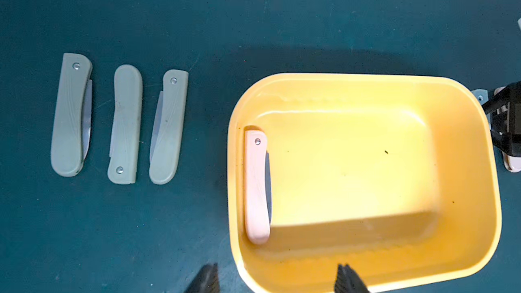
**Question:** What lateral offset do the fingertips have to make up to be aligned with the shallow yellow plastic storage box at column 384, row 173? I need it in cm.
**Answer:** I'd say 11.1 cm to the right.

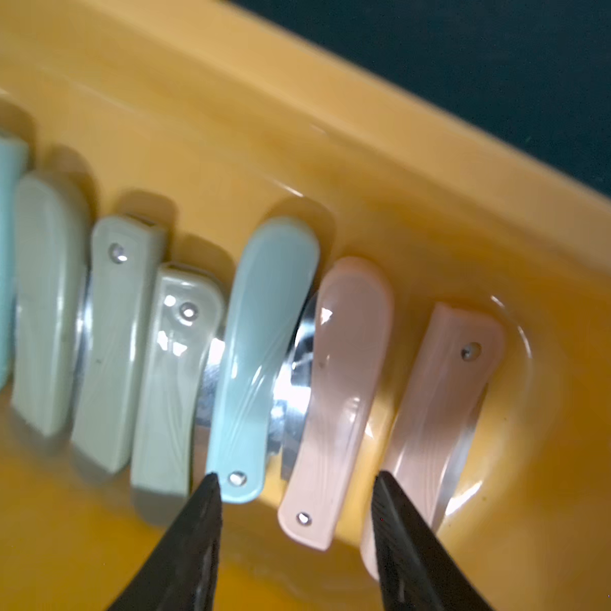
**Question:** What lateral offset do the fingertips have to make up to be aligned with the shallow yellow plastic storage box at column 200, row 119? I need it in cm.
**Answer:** I'd say 2.4 cm to the left.

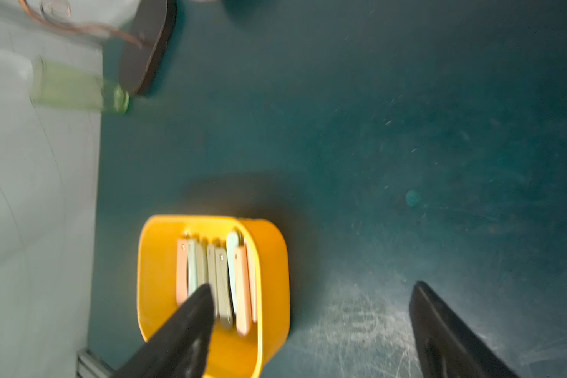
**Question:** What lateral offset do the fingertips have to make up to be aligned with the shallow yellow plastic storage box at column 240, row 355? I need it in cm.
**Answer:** I'd say 7.4 cm to the left.

